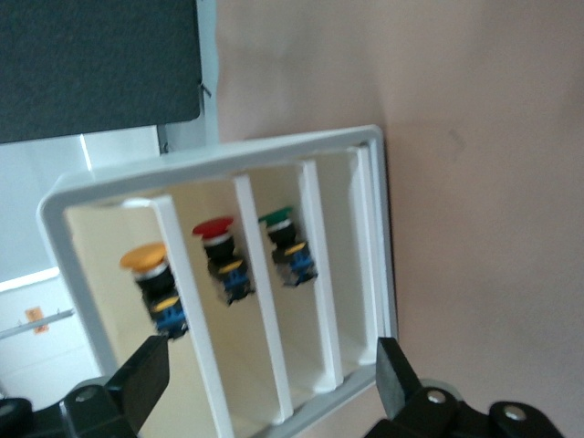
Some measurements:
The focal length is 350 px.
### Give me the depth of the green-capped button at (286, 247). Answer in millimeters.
352

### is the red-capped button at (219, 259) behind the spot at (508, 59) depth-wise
yes

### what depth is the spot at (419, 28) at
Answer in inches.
11.5

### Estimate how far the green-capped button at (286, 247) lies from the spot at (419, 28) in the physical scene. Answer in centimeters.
22.5

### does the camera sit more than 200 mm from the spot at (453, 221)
yes

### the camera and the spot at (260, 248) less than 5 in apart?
no

